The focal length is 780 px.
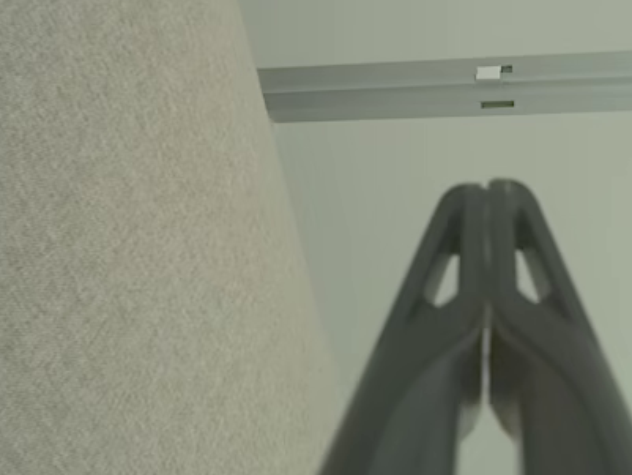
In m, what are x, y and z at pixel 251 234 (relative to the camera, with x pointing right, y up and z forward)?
(-0.031, 0.003, 0.407)

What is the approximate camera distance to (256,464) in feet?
1.320

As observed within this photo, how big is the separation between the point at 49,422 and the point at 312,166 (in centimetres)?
63.5

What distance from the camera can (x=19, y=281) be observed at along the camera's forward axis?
23.3cm

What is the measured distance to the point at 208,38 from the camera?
360 mm

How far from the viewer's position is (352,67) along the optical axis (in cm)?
77.3

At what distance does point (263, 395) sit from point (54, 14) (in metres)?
0.235

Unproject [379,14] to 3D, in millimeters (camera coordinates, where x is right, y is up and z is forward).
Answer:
(61, 216, 728)

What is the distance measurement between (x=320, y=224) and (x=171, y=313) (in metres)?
0.602

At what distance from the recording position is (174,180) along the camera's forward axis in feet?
1.050

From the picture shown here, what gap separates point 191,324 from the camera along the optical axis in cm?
33.6

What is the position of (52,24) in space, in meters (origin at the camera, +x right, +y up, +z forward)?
(-0.079, 0.065, 0.245)

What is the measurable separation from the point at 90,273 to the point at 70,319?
0.017 meters

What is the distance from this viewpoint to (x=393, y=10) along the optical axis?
2.362 feet

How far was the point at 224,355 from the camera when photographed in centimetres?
36.9

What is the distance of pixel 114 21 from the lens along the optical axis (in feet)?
0.915
